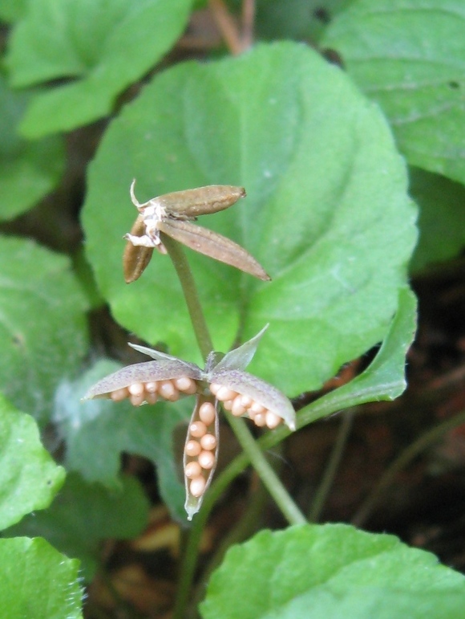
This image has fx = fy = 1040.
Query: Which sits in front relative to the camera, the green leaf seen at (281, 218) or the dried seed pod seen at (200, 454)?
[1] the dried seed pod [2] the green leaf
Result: [1] the dried seed pod
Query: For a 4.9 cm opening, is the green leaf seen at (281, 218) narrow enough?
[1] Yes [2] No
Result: [1] Yes
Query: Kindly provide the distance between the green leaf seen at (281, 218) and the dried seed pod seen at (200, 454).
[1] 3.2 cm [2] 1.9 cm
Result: [1] 3.2 cm
